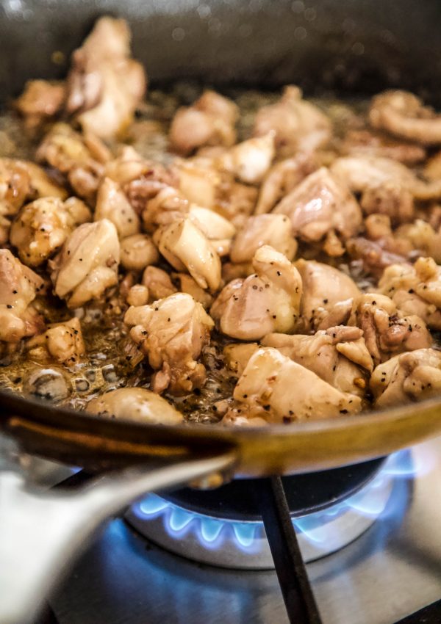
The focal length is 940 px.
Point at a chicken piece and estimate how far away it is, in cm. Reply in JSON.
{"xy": [286, 393], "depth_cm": 30.6}
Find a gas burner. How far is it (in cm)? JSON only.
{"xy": [242, 522], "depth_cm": 32.4}
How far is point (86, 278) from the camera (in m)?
0.351
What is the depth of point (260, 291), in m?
0.340
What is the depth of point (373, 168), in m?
0.419
